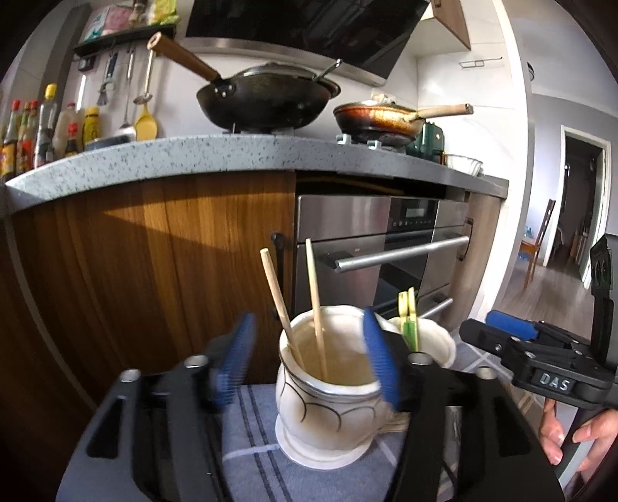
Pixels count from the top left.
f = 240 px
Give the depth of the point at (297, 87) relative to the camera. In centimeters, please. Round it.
I'd say 42 cm.
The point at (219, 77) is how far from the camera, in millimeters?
352 mm from the camera.
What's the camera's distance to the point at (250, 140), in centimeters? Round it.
I'd say 26 cm.
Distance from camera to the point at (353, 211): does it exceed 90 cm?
nope
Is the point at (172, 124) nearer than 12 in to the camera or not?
nope
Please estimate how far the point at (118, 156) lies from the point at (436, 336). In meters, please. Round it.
Close to 0.39 m.
